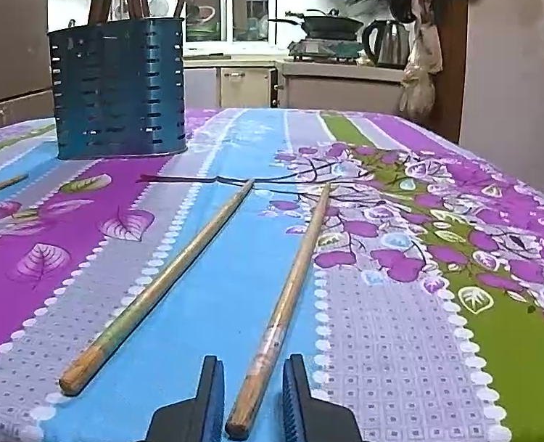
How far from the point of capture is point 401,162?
40.1 centimetres

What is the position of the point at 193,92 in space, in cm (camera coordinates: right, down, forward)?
(-53.4, -89.2, 297.6)

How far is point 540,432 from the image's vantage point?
0.105 metres

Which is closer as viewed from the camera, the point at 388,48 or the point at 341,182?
the point at 341,182

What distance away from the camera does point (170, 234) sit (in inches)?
9.54

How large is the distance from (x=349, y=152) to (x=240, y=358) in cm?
31.5

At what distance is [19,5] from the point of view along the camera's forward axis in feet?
3.196

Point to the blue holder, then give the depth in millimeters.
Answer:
[120,99], 412 millimeters

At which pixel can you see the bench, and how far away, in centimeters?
[528, 382], 12.5 centimeters

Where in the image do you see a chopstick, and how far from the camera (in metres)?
(285, 310), 0.165 metres

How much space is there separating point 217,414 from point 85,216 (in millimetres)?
204

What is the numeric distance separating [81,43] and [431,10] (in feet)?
4.278

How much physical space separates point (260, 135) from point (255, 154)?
0.306 feet

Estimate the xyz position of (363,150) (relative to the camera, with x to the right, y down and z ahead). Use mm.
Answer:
(90, -69, 429)

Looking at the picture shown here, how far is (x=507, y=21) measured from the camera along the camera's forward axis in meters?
1.242

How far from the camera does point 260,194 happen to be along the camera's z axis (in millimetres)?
309

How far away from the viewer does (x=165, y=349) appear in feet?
0.477

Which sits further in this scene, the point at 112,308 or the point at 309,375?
the point at 112,308

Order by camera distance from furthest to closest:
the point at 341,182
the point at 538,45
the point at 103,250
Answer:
the point at 538,45, the point at 341,182, the point at 103,250

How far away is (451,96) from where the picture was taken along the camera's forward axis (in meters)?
1.368
